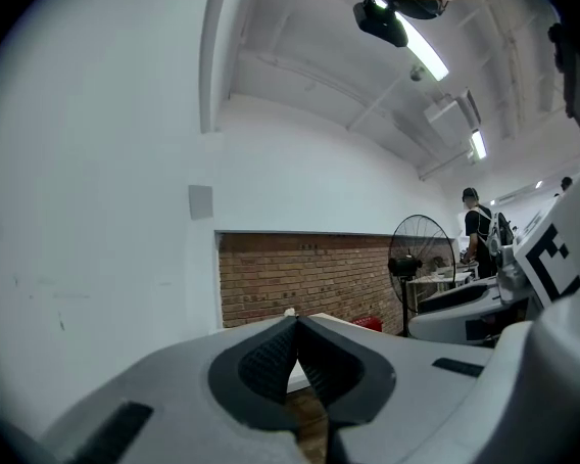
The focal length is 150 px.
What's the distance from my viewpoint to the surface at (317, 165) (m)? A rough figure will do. 1.6 m
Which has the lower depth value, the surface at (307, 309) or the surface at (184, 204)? The surface at (184, 204)
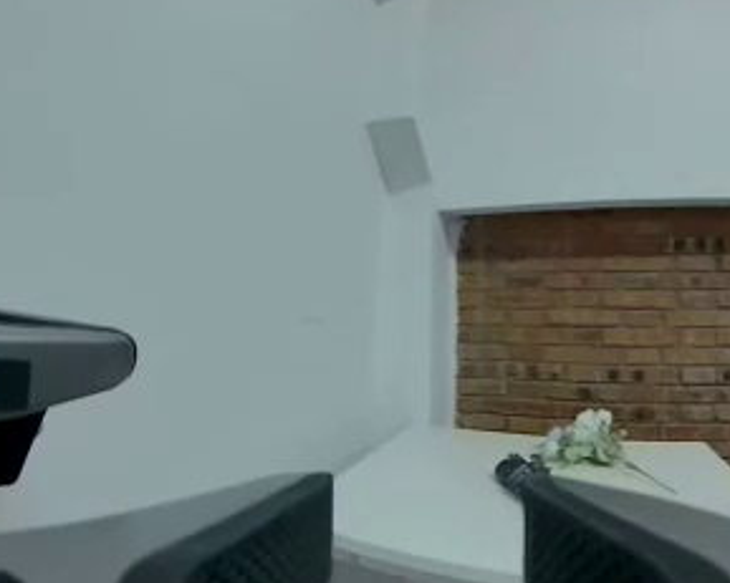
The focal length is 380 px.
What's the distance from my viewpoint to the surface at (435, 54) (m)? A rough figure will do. 1.2 m
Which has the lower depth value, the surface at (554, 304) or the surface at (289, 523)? The surface at (289, 523)
